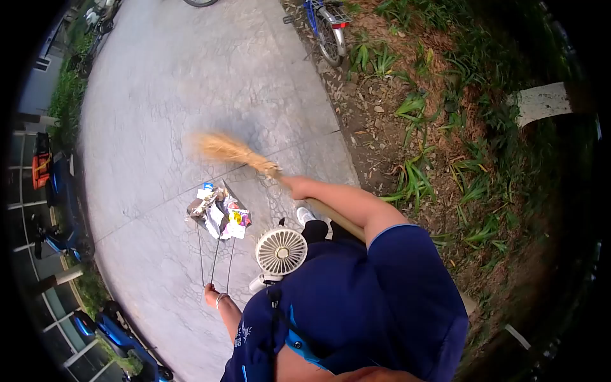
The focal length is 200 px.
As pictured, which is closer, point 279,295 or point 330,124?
point 279,295

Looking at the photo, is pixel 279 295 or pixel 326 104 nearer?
pixel 279 295

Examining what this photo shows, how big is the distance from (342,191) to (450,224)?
1368mm

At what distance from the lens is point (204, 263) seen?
135.7 cm

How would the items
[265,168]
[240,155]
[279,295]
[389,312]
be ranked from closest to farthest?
1. [389,312]
2. [279,295]
3. [265,168]
4. [240,155]

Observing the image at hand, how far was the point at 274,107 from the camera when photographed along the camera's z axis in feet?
4.199

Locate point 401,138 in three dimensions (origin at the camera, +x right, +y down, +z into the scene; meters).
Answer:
(0.665, -0.374, 1.263)

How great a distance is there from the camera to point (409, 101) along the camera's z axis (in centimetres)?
114.8

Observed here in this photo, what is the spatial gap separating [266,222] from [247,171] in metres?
0.385

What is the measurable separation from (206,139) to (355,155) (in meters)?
1.012

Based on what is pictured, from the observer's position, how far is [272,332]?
209 mm

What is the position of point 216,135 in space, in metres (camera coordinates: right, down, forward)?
(-0.566, -0.344, 1.088)

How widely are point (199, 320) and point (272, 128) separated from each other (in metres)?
1.801

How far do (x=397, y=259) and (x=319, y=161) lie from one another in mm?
1113

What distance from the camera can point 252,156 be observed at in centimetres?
83.3

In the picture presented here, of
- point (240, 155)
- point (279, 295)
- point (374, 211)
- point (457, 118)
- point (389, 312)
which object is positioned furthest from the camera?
point (457, 118)

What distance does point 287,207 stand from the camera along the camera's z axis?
131.7 cm

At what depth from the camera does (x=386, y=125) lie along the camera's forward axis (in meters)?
1.281

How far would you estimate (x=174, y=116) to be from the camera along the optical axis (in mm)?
1287

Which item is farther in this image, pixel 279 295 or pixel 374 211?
pixel 374 211

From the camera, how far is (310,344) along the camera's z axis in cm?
17.4

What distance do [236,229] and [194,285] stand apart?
0.949 metres

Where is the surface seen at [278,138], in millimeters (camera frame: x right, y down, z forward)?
(-203, -358, 1312)
